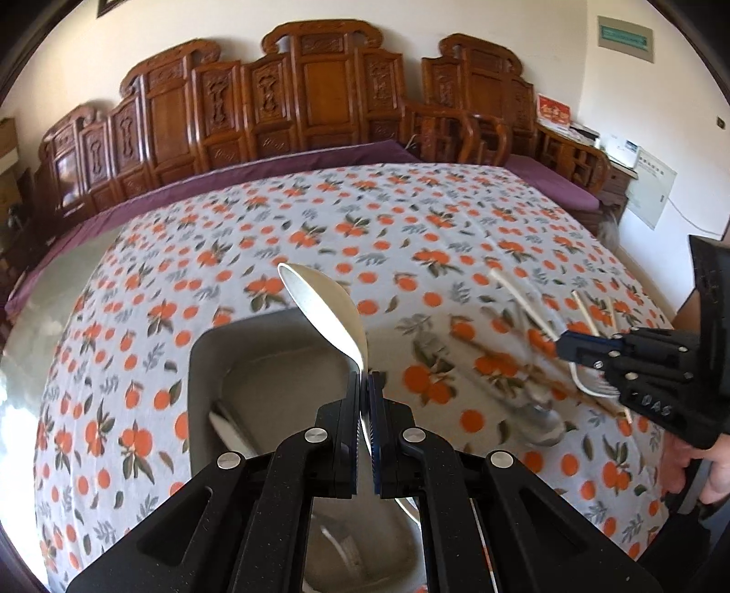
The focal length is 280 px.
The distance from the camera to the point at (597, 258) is 373mm.
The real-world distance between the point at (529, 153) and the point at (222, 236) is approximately 1616mm.
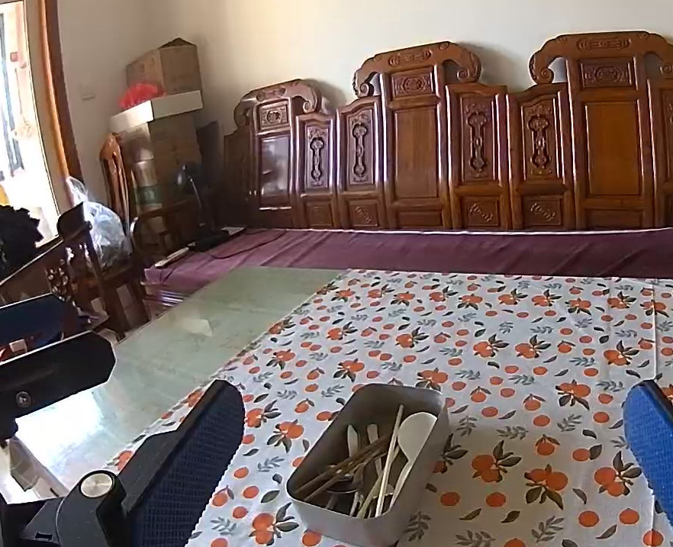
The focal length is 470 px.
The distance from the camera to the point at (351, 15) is 1710mm.
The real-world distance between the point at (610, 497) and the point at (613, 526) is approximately 40mm.
